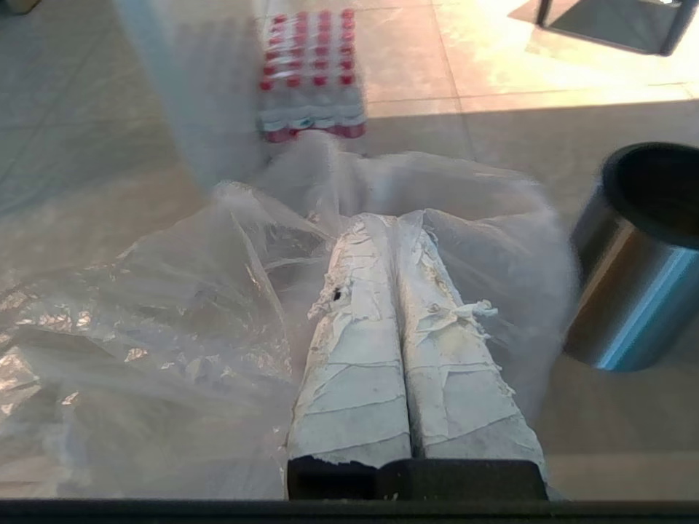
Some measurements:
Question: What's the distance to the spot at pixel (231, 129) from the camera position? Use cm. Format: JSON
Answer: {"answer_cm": 89.3}

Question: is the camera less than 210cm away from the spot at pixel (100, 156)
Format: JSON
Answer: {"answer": true}

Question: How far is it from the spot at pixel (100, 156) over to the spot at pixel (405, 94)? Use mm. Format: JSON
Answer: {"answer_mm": 870}

